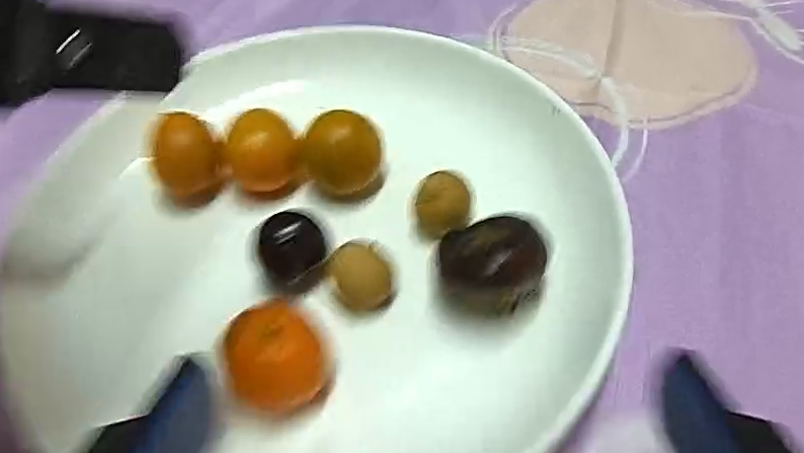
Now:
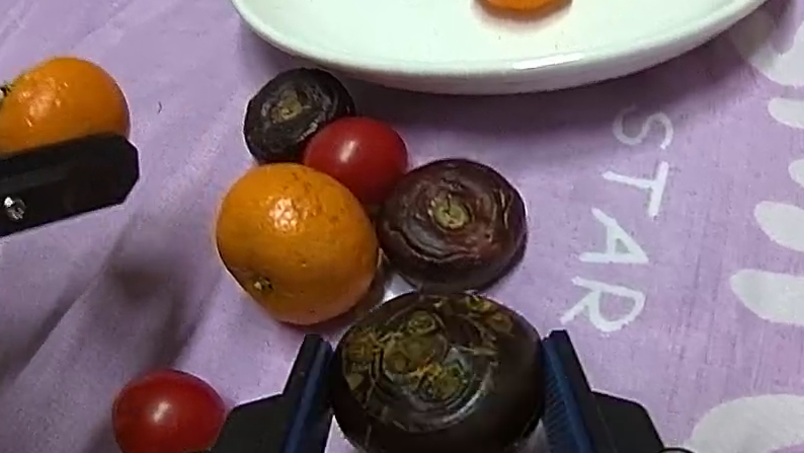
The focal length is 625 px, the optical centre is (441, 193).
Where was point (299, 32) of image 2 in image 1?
[58, 386]
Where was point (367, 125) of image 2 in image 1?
out of view
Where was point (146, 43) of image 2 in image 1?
out of view
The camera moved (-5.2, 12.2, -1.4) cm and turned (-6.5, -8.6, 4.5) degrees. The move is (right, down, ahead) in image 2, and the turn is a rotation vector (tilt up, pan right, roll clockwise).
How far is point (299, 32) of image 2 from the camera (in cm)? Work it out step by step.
Match in image 1: (58, 386)
Lens distortion: too large to triangulate
Estimated depth ≈ 23.6 cm
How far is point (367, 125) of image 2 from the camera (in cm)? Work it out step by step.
Match in image 1: out of view, so can't triangulate
Estimated depth ≈ 18.7 cm
